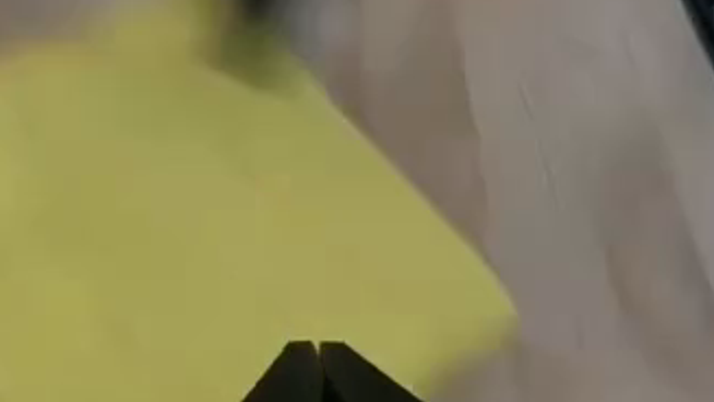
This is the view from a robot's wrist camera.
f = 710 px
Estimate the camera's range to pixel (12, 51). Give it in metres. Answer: 0.207 m
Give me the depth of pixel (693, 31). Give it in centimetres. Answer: 42.4 cm
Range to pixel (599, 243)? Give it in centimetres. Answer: 27.4 cm
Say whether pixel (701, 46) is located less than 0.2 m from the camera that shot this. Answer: No
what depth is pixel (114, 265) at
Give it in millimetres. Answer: 178 mm
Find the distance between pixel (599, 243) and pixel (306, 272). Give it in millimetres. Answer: 125 mm
